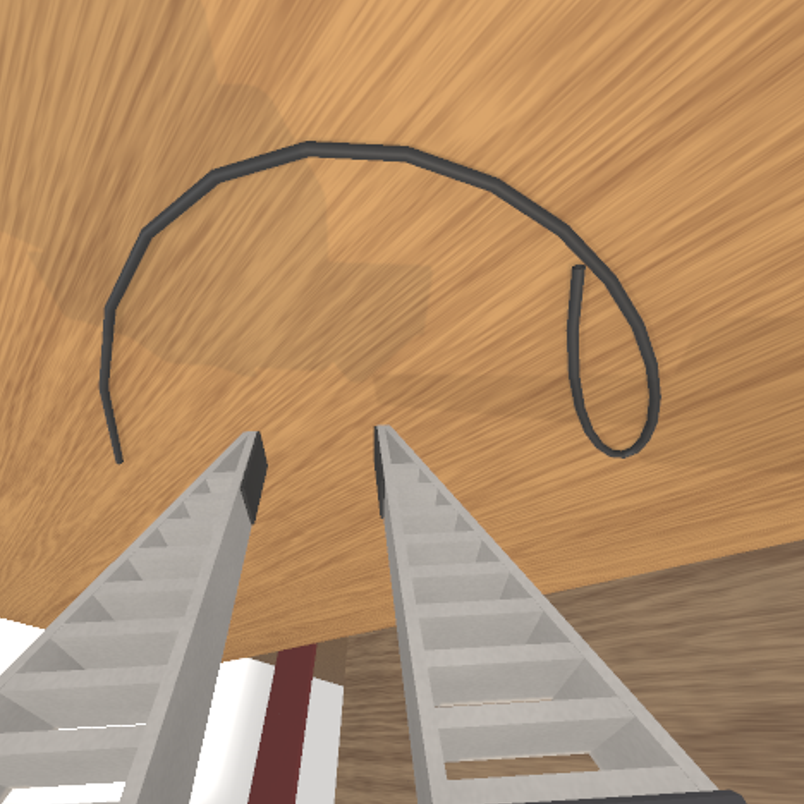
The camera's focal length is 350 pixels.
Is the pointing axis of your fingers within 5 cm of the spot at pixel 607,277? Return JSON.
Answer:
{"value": false}
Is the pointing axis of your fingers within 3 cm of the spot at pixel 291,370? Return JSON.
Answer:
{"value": true}
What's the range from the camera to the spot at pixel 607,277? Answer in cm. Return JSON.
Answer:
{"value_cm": 9.7}
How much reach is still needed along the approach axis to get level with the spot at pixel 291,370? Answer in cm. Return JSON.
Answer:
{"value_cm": 3.4}
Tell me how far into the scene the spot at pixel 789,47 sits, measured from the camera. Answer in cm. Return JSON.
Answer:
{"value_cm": 6.8}
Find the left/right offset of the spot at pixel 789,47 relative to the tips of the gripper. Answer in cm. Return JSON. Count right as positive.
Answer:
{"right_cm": 9.5}
